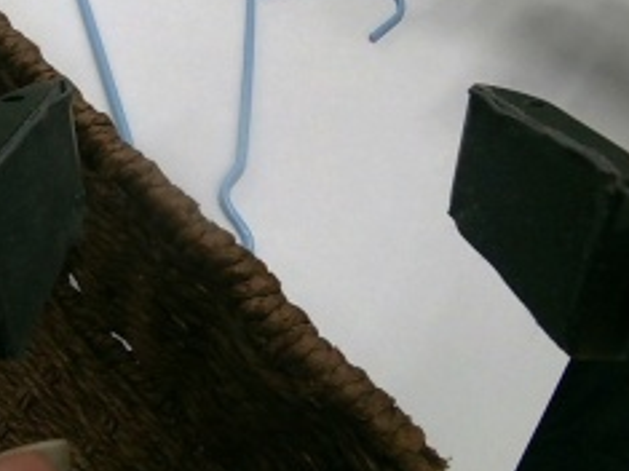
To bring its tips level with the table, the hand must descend fourteen centimetres.
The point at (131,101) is zero centimetres above the table.
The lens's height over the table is twenty-three centimetres.
